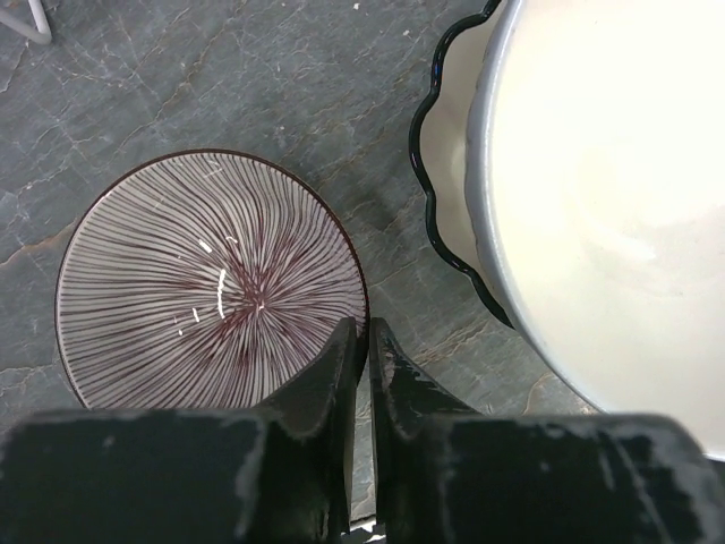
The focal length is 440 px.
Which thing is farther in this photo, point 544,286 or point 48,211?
point 48,211

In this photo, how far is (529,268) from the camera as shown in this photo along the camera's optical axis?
0.079 meters

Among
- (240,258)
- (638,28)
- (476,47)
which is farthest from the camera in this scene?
(240,258)

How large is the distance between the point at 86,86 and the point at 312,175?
12.1 centimetres

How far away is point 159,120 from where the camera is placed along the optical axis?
0.209 m

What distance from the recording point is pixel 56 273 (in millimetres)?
217

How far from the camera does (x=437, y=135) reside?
0.500 feet

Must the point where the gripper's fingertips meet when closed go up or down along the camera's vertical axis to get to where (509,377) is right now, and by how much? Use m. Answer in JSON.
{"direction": "down", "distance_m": 0.028}

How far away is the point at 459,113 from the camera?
15.3cm

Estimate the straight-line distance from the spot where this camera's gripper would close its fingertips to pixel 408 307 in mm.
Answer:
54

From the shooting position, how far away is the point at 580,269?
0.081 m

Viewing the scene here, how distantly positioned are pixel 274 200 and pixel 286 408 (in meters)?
0.108

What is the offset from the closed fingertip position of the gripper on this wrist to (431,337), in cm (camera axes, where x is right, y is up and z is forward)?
(3.0, -1.0, 4.9)

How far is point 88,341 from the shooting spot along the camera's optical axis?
0.166m

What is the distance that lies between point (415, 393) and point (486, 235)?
0.033 meters

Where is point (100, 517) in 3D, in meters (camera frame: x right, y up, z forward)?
(-0.018, -0.017, 0.029)

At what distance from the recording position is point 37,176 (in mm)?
216

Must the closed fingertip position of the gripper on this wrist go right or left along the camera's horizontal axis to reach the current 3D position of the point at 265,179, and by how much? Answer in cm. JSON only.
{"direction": "left", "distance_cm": 3.6}

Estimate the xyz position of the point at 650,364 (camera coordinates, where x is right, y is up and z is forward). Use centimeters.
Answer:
(5.3, -1.8, 8.3)

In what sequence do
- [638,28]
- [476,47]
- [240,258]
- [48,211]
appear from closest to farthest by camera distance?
[638,28] < [476,47] < [240,258] < [48,211]

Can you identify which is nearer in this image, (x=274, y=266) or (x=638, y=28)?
(x=638, y=28)

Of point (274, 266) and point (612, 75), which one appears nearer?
point (612, 75)

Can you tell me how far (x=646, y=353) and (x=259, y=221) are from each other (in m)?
0.138

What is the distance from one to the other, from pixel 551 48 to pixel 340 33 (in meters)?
0.148

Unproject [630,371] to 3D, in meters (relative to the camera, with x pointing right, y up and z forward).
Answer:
(0.049, -0.019, 0.082)

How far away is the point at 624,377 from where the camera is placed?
0.081m

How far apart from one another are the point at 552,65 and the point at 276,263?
133 millimetres
